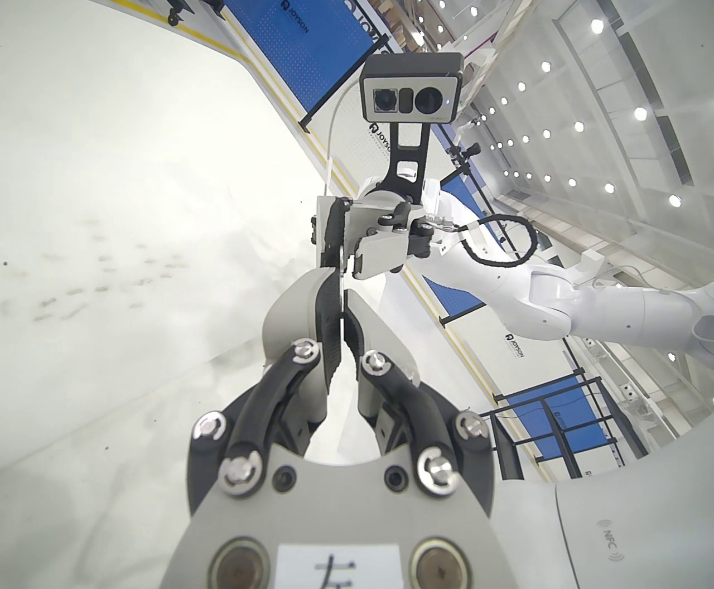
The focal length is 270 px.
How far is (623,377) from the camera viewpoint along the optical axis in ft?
12.551

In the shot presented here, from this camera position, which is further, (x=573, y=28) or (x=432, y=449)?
(x=573, y=28)

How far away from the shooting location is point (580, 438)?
263.0 centimetres

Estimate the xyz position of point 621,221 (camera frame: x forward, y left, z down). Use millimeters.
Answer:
(4343, -4802, -1285)

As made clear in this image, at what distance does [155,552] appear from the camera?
5.38 inches

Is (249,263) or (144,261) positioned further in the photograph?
(249,263)

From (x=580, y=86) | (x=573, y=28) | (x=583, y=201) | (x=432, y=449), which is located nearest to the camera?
(x=432, y=449)

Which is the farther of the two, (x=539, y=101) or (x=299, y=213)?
(x=539, y=101)

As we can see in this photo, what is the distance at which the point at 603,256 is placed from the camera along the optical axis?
433.9 cm

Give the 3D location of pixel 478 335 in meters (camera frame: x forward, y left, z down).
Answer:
(3.708, -1.843, 0.566)

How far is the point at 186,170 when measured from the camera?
0.921 feet

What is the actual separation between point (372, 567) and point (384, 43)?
11.288 ft

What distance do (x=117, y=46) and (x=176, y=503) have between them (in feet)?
1.513

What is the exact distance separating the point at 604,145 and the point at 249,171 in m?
5.745

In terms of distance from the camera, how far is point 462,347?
3.832m

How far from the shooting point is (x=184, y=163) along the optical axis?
0.930 feet

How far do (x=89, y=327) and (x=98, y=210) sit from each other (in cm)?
9.3

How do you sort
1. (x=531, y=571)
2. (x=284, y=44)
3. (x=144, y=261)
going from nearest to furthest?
(x=144, y=261) < (x=531, y=571) < (x=284, y=44)

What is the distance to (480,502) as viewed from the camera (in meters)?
0.059

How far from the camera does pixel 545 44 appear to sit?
355.2 cm

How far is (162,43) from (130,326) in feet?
1.420

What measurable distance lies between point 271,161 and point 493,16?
534.8cm

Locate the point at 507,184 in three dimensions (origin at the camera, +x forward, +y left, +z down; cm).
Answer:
(570.2, -352.4, -242.5)
